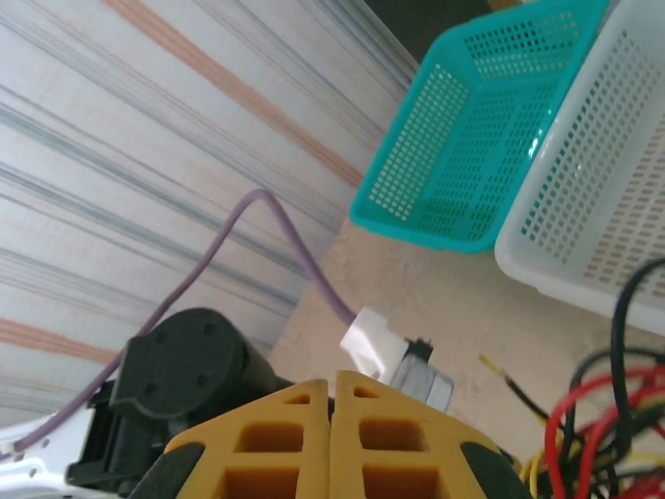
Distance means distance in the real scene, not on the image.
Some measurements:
Operator: How far off is the point at <379, 97> from the point at <201, 198>?
Robot: about 16.7 inches
Operator: What's the distance from my viewpoint to the point at <70, 201>?
Robot: about 24.9 inches
Operator: How distant is the point at <499, 45> from the point at <112, 188>?
Robot: about 25.2 inches
Operator: Tell me whether the point at <112, 188> is closer to the camera than the point at <475, 308>.
Robot: no
Operator: How much distance separates the camera from the point at <365, 282>?
Robot: about 27.5 inches
Operator: How far into the scene is the point at <201, 198>, counting from the camera?
Robot: about 28.8 inches
Operator: The point at <499, 45> is how far from the camera?
Robot: about 23.8 inches
Operator: Judge whether the point at <379, 97> lies more than 40 inches away from the camera.
Robot: no
